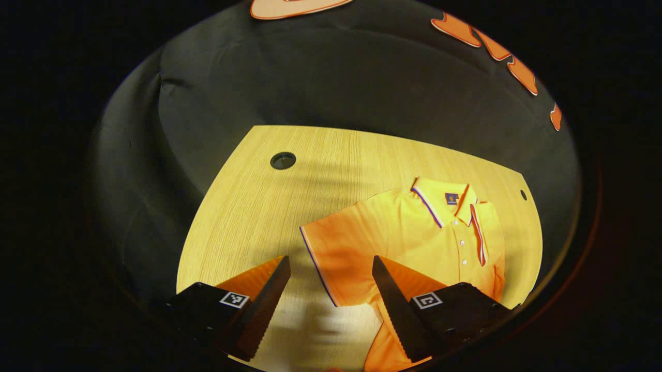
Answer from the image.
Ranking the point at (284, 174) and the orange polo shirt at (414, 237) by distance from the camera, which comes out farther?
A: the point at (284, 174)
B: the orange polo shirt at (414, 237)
A
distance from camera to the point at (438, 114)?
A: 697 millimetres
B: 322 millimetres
B
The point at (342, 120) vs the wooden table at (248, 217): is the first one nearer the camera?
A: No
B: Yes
A
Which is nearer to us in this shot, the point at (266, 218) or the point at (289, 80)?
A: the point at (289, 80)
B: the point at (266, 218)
B
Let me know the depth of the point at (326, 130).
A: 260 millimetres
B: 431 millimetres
B
